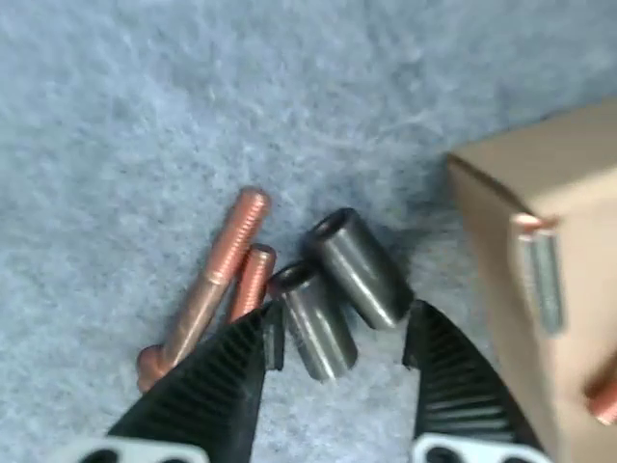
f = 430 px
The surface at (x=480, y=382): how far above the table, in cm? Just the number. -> 5.3
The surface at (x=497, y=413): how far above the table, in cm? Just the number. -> 6.1
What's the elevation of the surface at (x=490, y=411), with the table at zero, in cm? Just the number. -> 6.0
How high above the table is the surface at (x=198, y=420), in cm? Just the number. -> 6.0
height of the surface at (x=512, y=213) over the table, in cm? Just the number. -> 4.6
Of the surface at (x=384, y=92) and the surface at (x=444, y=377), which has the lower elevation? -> surface at (x=384, y=92)
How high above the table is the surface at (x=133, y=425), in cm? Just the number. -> 6.4
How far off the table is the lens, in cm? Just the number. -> 12.5
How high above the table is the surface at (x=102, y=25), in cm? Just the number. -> 0.0
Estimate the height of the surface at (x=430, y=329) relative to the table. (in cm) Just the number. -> 3.4
